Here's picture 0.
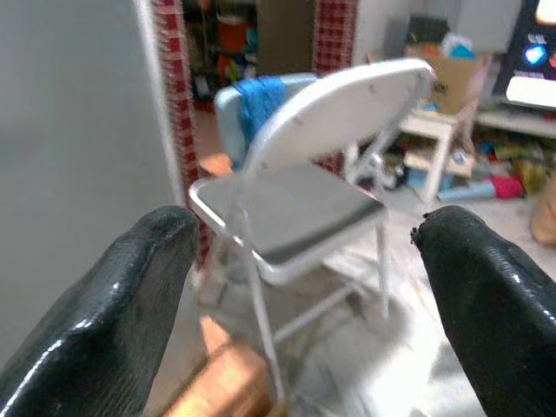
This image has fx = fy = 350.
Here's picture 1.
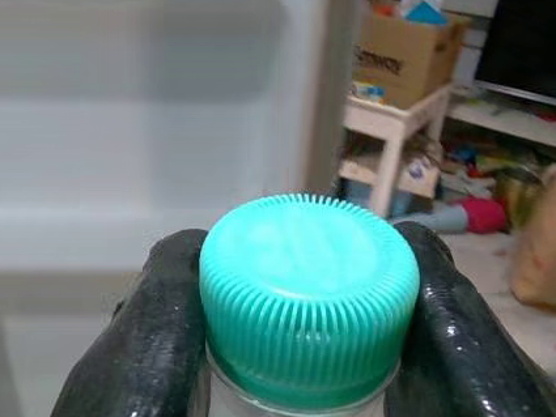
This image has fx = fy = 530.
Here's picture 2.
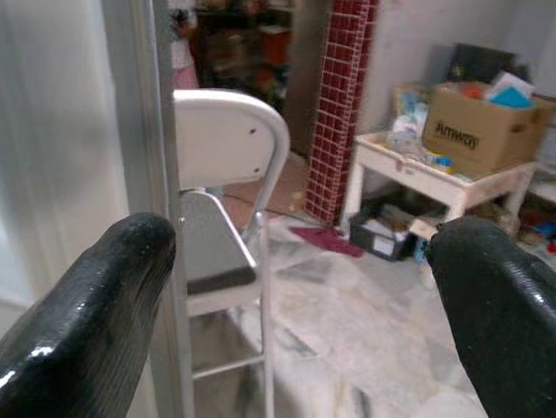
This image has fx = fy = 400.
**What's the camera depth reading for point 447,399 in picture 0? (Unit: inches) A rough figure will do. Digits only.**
33

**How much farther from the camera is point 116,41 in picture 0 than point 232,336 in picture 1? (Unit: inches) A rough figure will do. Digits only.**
12

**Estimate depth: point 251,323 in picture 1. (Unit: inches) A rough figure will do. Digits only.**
3

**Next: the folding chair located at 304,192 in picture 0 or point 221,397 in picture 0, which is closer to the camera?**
point 221,397 in picture 0

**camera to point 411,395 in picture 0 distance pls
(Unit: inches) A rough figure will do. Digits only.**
33

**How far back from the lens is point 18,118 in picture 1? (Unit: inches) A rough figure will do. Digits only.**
16

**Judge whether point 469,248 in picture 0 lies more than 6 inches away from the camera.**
No

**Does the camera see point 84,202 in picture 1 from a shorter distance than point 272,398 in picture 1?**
No

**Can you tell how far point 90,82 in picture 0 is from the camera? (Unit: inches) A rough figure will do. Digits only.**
14

